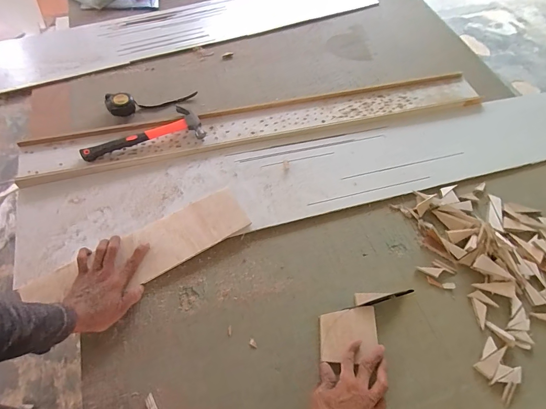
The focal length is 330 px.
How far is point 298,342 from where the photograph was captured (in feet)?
1.894

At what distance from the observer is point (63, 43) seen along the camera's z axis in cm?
90.0

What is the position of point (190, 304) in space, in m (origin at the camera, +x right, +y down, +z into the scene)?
(-0.150, 0.181, 0.598)

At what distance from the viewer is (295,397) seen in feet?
1.753

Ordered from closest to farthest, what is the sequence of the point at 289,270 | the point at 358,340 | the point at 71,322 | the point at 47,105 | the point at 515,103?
the point at 71,322 < the point at 358,340 < the point at 289,270 < the point at 47,105 < the point at 515,103

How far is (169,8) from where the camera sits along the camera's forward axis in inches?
41.27

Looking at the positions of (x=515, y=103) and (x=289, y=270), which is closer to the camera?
(x=289, y=270)

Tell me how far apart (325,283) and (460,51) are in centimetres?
81.4

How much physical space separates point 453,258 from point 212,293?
0.483 m

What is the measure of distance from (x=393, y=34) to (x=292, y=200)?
0.706 metres

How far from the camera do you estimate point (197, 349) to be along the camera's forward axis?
56.4 centimetres

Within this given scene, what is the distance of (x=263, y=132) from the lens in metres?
0.804

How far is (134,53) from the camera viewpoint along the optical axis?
90.5cm

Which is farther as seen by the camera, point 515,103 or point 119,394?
point 515,103

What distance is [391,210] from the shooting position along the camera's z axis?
737 mm

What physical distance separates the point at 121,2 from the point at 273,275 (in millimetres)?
991

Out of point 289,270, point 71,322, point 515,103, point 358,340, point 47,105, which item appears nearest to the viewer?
point 71,322

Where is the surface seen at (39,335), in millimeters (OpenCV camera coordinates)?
(-330, 185, 461)

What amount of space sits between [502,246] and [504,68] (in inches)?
79.46

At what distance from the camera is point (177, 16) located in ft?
3.338

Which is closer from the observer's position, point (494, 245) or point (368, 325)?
point (368, 325)

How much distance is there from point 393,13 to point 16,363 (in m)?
1.814

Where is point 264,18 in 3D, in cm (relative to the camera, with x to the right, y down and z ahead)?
(-2.7, -58.0, 103.7)
